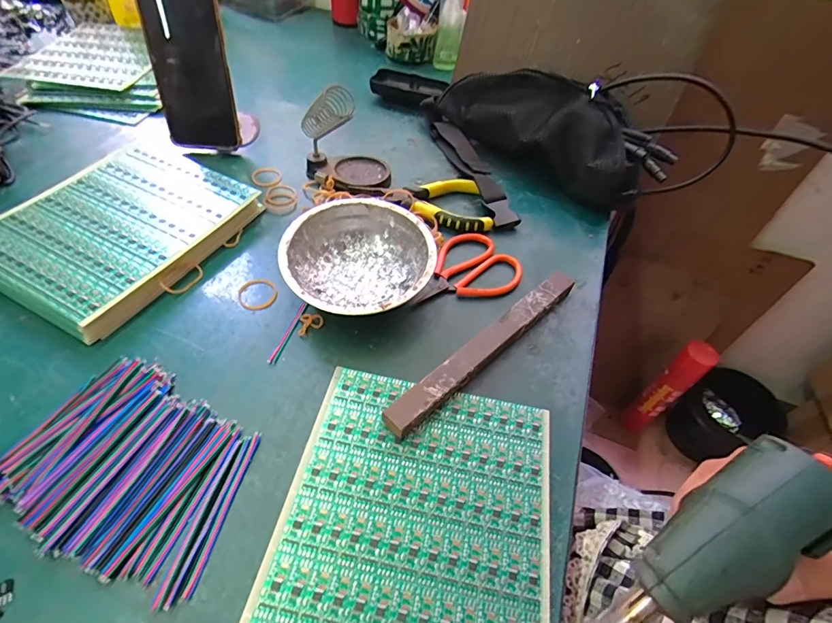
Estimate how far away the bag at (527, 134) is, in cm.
51.3
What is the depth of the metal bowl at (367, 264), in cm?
37.8
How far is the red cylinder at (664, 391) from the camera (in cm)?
99.5
